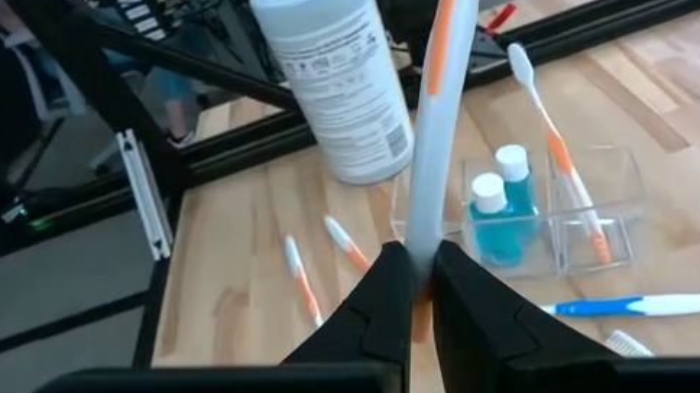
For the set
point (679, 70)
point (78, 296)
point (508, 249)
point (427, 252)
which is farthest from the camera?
point (78, 296)

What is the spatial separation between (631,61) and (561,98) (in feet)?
0.32

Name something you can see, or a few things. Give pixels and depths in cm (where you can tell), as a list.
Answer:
- small clear tumbler (553,214)
- orange toothbrush (561,149)
- blue toothpaste tube (495,218): 34.1 cm

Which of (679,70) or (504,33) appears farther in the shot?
(504,33)

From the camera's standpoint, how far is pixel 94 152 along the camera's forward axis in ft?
8.51

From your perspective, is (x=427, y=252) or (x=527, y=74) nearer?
(x=427, y=252)

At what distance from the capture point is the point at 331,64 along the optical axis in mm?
415

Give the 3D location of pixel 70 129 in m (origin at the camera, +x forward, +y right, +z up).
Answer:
(2.918, -1.668, 0.404)

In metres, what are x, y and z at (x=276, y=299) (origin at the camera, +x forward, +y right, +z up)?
(0.448, -0.067, -0.096)

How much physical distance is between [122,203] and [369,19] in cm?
41.7

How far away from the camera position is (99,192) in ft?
2.16

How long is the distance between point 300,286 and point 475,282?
37.6 cm

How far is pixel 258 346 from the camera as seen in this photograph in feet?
1.38

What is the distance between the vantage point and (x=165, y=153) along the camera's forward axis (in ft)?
1.93

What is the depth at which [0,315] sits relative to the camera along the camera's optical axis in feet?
6.34

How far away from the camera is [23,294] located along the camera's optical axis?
1981 mm

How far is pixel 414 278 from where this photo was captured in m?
0.09

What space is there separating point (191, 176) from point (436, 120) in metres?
0.56
